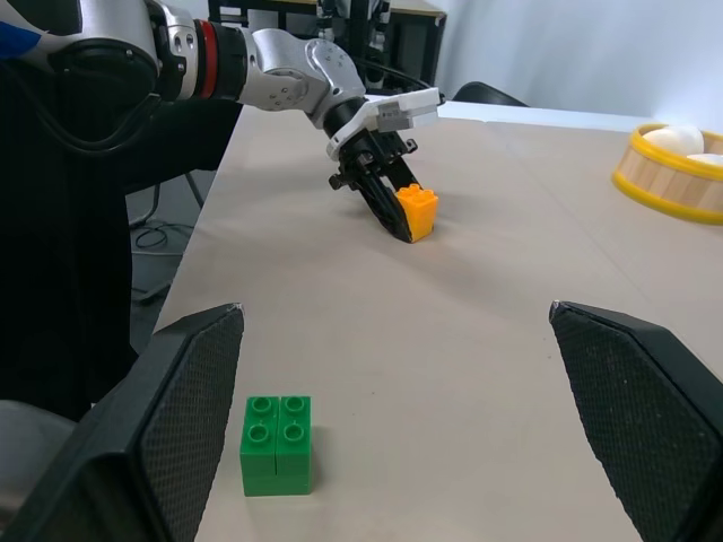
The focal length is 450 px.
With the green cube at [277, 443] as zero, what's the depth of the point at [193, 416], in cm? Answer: -11.7 centimetres
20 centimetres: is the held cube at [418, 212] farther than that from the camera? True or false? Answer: true
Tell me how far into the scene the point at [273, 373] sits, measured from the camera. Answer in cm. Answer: 26.9 centimetres
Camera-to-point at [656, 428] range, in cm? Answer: 6.7 centimetres
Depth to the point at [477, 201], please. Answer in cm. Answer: 48.8 centimetres
